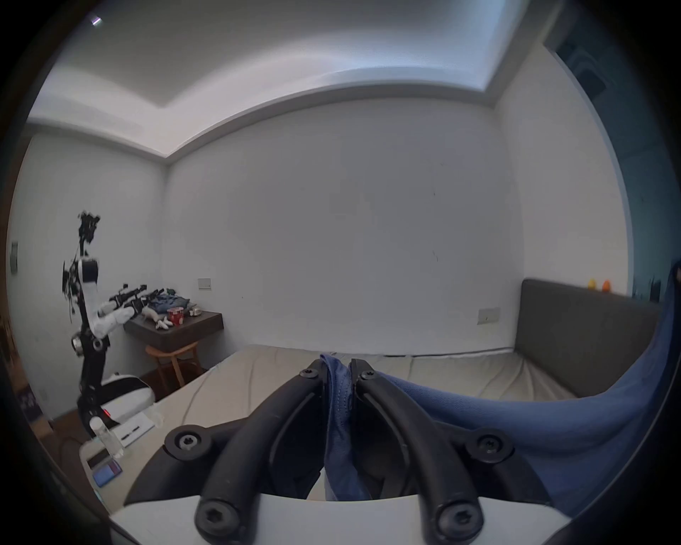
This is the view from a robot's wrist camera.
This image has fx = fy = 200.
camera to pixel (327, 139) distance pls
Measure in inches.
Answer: 48.1 in
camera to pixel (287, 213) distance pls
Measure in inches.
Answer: 51.7 in
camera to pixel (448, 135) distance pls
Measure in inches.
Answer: 41.4 in
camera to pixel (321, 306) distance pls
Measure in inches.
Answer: 51.8 in
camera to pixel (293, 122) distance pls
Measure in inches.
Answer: 49.6 in
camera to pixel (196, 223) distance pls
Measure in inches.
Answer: 58.4 in
